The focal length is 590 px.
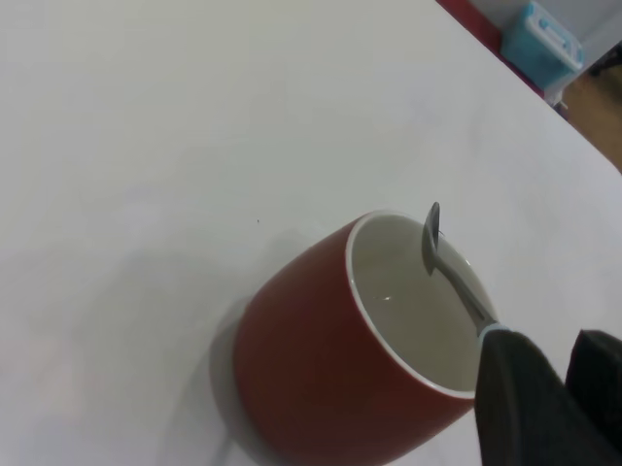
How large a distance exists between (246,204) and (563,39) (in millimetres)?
1074

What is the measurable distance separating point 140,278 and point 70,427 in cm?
6.6

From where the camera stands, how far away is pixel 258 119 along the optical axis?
1.142 feet

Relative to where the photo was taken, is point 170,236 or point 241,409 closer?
point 241,409

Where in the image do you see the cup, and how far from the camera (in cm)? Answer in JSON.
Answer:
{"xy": [330, 360], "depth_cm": 19.3}

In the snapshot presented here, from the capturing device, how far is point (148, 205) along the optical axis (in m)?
0.27

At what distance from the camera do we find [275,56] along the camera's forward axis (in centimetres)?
39.4

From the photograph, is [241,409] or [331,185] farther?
[331,185]

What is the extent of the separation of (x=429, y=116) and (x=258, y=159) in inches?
7.45

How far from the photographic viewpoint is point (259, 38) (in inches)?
15.54

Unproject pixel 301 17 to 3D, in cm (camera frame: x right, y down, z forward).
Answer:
(-1.2, -16.4, 44.2)

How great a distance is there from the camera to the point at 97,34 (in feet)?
1.01

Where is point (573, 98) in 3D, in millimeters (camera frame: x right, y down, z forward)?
(1062, -589, 2493)

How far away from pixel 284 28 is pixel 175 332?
0.848ft

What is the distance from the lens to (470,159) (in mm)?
469

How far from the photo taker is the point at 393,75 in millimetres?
475

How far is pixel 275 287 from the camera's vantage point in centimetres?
22.7

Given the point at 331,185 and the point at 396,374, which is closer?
the point at 396,374

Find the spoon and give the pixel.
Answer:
[459, 285]
